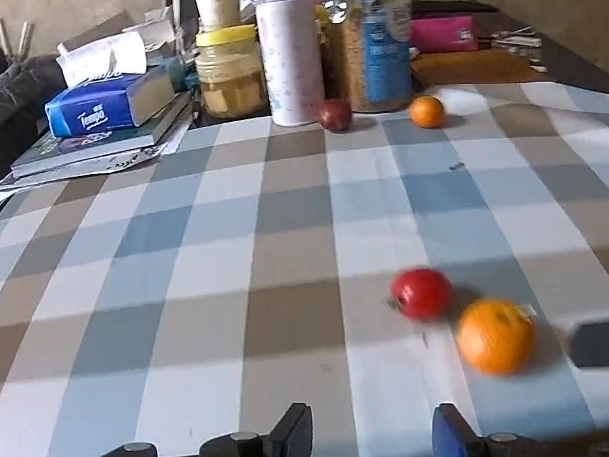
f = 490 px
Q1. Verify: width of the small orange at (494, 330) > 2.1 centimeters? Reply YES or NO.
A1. YES.

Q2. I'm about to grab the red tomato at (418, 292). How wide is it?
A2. 3.5 centimeters.

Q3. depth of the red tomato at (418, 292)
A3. 28.2 centimeters.

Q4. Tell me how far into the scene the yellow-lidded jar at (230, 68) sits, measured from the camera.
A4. 51.5 centimeters.

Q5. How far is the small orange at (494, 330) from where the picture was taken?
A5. 24.6 centimeters.

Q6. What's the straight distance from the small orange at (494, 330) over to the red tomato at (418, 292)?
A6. 5.5 centimeters.

